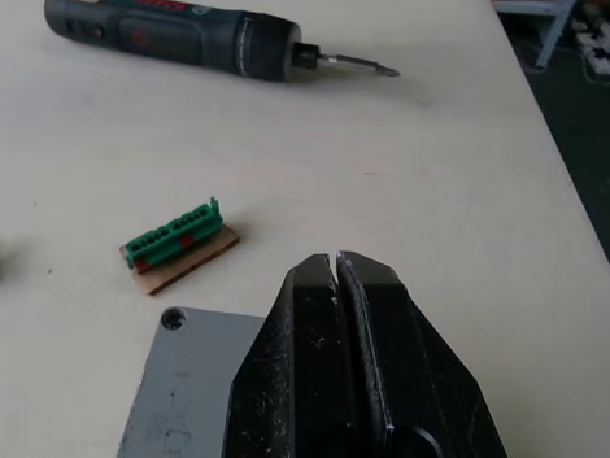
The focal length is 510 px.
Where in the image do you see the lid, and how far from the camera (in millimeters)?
[173, 431], 136 millimeters

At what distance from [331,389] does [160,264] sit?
0.184 metres

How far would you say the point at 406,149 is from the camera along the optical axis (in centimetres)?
29.5

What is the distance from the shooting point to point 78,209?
253 mm

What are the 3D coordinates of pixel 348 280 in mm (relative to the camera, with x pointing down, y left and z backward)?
(8, -7, -82)

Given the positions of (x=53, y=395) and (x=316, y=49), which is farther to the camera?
(x=316, y=49)

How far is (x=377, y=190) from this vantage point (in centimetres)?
27.4

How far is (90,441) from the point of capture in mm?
186

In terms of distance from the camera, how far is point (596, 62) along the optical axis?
1549 millimetres

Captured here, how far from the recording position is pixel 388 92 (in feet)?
1.072

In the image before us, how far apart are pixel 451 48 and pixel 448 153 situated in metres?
0.111

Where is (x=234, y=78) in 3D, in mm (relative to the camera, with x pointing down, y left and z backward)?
(-96, 45, -325)

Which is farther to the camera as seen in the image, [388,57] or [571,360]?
[388,57]

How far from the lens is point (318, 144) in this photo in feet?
0.960

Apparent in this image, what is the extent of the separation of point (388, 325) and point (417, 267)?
17.9 centimetres

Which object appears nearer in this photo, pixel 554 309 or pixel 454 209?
pixel 554 309

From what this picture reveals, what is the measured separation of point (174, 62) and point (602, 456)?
308 millimetres

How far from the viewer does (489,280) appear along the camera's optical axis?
0.791 feet
